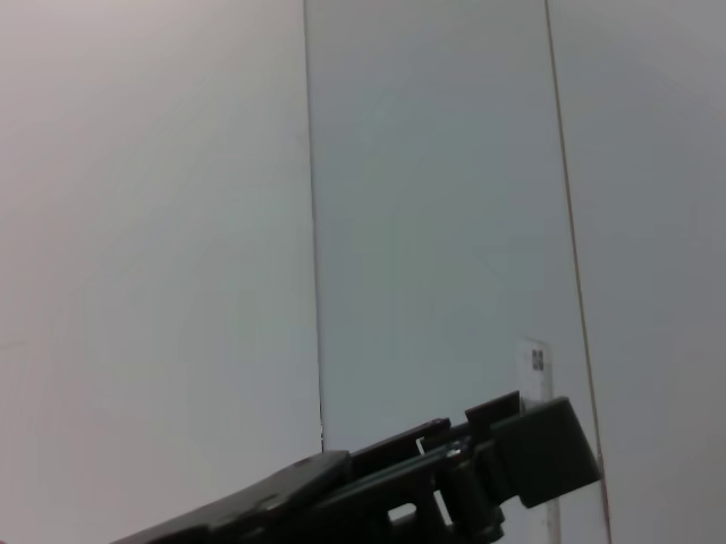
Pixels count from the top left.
What distance is the spot at pixel (407, 424) from the camera at, in inches? Digits only.
27.7
Taking depth into account, what's the distance between the spot at pixel (252, 210) and the spot at pixel (547, 261), in inches? Digits only.
15.7
Distance from the spot at pixel (276, 203) to the spot at pixel (407, 424), in inches? Digits only.
12.7
